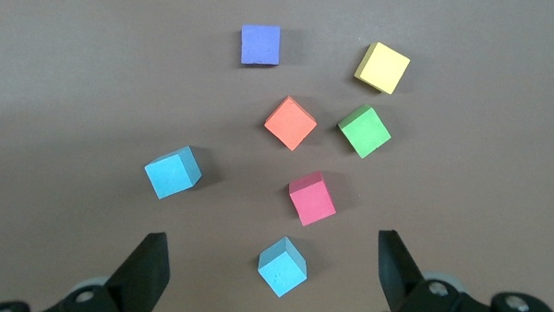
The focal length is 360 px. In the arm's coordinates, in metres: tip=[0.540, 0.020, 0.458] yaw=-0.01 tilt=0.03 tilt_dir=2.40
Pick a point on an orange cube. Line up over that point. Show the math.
Orange cube: at (290, 123)
Spot straight below the gripper: (294, 119)
Gap right in the image ≈ -0.006 m
Gap up in the image ≈ -0.006 m
Image right, in the arm's axes = (cos(yaw), sin(yaw)) = (cos(-0.01), sin(-0.01)) = (1.000, -0.010)
Image up, in the arm's axes = (-sin(yaw), cos(yaw)) = (0.010, 1.000)
Move = gap right · image right + gap up · image up = -0.006 · (1.000, -0.010) + (-0.006) · (0.010, 1.000) = (-0.006, -0.006) m
Target = tip + move = (0.540, 0.020) + (-0.006, -0.006) = (0.534, 0.014) m
Distance to move = √((-0.006)² + (-0.006)²) = 0.008 m
Lined up before the move (within 0.02 m)? 0.008 < 0.02, so yes
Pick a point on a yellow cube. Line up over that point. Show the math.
Yellow cube: at (382, 66)
Spot straight below the gripper: (294, 119)
Gap right in the image ≈ 0.138 m
Gap up in the image ≈ 0.079 m
Image right, in the arm's axes = (cos(yaw), sin(yaw)) = (cos(-0.01), sin(-0.01)) = (1.000, -0.010)
Image up, in the arm's axes = (-sin(yaw), cos(yaw)) = (0.010, 1.000)
Move = gap right · image right + gap up · image up = 0.138 · (1.000, -0.010) + 0.079 · (0.010, 1.000) = (0.139, 0.078) m
Target = tip + move = (0.540, 0.020) + (0.139, 0.078) = (0.679, 0.098) m
Distance to move = √(0.139² + 0.078²) = 0.159 m
Lined up before the move (within 0.02 m)? 0.159 ≥ 0.02, so no
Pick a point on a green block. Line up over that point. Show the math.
Green block: at (364, 129)
Spot straight below the gripper: (294, 119)
Gap right in the image ≈ 0.109 m
Gap up in the image ≈ -0.018 m
Image right, in the arm's axes = (cos(yaw), sin(yaw)) = (cos(-0.01), sin(-0.01)) = (1.000, -0.010)
Image up, in the arm's axes = (-sin(yaw), cos(yaw)) = (0.010, 1.000)
Move = gap right · image right + gap up · image up = 0.109 · (1.000, -0.010) + (-0.018) · (0.010, 1.000) = (0.109, -0.019) m
Target = tip + move = (0.540, 0.020) + (0.109, -0.019) = (0.649, 0.001) m
Distance to move = √(0.109² + (-0.019)²) = 0.111 m
Lined up before the move (within 0.02 m)? 0.111 ≥ 0.02, so no
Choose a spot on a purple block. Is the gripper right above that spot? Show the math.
Purple block: at (259, 39)
Spot straight below the gripper: (294, 119)
Gap right in the image ≈ -0.051 m
Gap up in the image ≈ 0.125 m
Image right, in the arm's axes = (cos(yaw), sin(yaw)) = (cos(-0.01), sin(-0.01)) = (1.000, -0.010)
Image up, in the arm's axes = (-sin(yaw), cos(yaw)) = (0.010, 1.000)
Move = gap right · image right + gap up · image up = -0.051 · (1.000, -0.010) + 0.125 · (0.010, 1.000) = (-0.050, 0.126) m
Target = tip + move = (0.540, 0.020) + (-0.050, 0.126) = (0.490, 0.146) m
Distance to move = √((-0.050)² + 0.126²) = 0.136 m
Lined up (within 0.02 m)? 0.136 ≥ 0.02, so no
